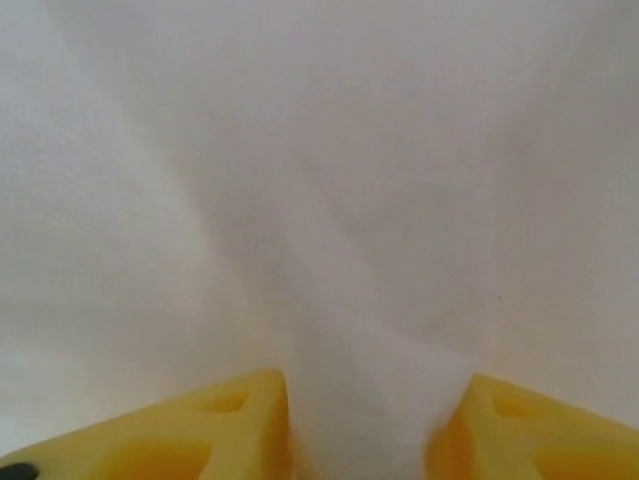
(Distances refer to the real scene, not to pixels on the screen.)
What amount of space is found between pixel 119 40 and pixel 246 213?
3.1 centimetres

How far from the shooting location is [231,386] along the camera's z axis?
0.281 ft

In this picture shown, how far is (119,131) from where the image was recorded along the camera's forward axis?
0.10m

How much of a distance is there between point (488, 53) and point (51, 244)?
7.1cm

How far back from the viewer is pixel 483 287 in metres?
0.10

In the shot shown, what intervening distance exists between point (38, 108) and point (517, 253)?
0.07 meters

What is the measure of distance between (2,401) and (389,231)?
0.07 m

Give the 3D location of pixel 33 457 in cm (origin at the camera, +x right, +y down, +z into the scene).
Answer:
(-2.9, 2.2, 6.9)

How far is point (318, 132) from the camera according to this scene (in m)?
0.09

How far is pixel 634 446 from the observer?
0.07m

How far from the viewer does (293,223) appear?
92mm

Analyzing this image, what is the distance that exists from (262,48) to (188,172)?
2.1cm

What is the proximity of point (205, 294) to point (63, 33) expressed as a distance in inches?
1.70

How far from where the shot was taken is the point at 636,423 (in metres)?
0.10

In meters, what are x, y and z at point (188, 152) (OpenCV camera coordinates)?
(-0.019, -0.013, 0.095)

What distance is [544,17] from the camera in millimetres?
89

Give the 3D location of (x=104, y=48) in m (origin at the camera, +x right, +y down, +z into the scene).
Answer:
(-0.031, -0.028, 0.095)

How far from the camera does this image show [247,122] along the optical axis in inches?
3.68
